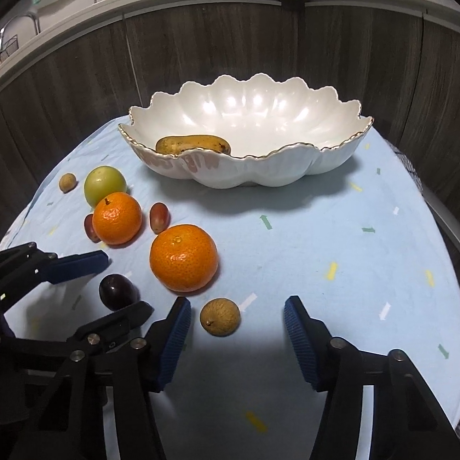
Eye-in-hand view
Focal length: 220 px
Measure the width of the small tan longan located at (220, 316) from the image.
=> 0.9 inches
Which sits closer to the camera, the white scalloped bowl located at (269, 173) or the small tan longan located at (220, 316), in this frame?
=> The small tan longan
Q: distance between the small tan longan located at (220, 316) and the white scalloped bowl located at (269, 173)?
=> 3.9 inches
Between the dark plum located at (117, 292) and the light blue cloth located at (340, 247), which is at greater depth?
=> The light blue cloth
